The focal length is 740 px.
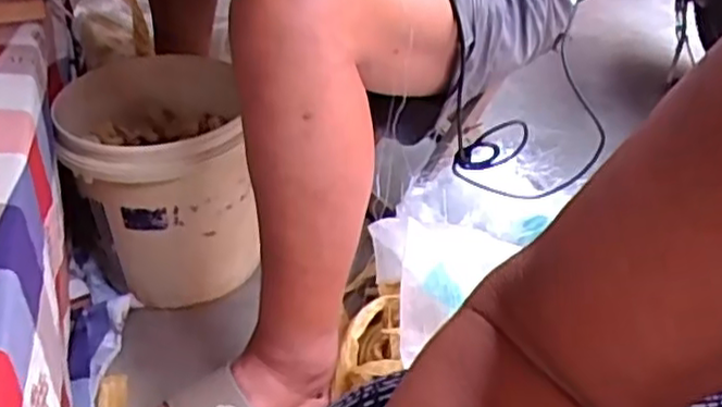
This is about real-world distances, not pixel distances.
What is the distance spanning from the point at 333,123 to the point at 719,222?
0.489 m

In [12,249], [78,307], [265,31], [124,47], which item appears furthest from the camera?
[124,47]

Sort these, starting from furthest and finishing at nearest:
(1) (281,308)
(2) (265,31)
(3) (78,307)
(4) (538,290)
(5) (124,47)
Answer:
(5) (124,47), (3) (78,307), (1) (281,308), (2) (265,31), (4) (538,290)

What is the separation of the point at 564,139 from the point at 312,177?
2.705 ft

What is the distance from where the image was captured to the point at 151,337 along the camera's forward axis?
3.176 ft

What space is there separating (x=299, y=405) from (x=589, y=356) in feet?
1.924

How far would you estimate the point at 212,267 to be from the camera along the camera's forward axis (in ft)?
3.205

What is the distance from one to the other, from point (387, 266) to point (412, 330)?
0.140m

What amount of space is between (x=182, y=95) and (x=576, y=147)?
73.9 cm

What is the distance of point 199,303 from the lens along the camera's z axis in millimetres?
1005

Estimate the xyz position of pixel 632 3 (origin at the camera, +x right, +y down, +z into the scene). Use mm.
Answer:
(752, -553, 2053)

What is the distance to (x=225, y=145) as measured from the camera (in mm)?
869

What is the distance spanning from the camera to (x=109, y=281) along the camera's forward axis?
1020mm

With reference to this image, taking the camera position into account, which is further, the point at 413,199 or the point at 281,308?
the point at 413,199

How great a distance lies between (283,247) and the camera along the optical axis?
722mm

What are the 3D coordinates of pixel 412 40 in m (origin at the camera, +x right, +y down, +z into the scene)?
(0.050, -0.157, 0.717)

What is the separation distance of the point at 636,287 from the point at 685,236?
26 mm

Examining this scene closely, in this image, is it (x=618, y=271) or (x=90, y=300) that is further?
(x=90, y=300)

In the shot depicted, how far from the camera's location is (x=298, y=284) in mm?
721

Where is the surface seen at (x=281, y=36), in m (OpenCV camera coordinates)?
(-0.066, -0.138, 0.613)

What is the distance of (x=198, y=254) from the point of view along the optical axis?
952 millimetres

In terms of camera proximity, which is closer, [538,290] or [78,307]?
[538,290]

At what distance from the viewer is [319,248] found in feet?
2.332
